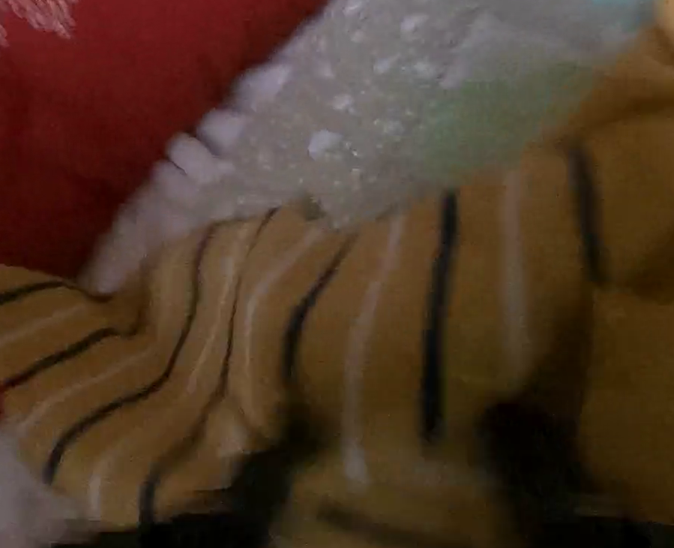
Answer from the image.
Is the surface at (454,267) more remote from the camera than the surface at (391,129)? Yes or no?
No.
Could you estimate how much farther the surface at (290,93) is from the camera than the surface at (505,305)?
About 13.8 centimeters.
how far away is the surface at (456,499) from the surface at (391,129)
About 15.4 centimeters.
